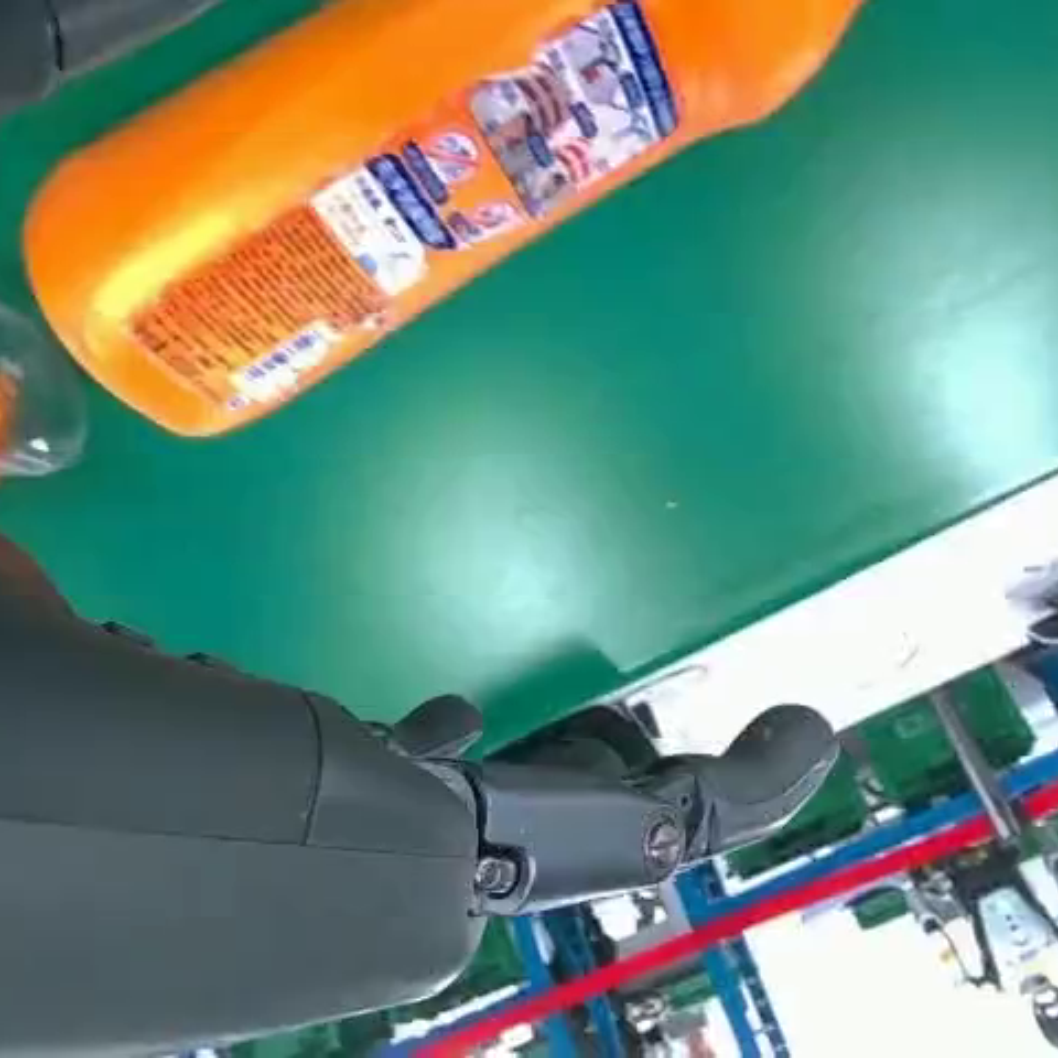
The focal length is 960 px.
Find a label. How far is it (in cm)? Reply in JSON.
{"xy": [556, 120], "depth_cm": 25.6}
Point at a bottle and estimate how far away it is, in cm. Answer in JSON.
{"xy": [292, 208], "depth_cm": 25.0}
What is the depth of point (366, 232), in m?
0.260
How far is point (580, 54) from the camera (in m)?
0.248
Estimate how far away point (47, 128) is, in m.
0.267
